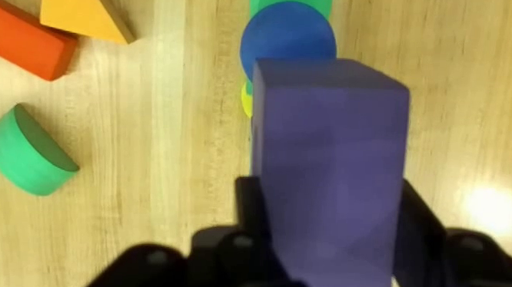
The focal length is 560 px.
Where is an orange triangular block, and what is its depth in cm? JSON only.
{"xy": [75, 4], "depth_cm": 44.3}
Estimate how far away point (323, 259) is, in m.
0.159
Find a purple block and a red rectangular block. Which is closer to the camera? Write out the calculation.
Purple block: pixel (332, 107), depth ~ 15.1 cm
Red rectangular block: pixel (7, 31), depth ~ 44.8 cm
Compare the depths: 15.1 < 44.8
Closer: purple block
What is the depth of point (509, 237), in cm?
53.8
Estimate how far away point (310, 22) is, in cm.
22.0
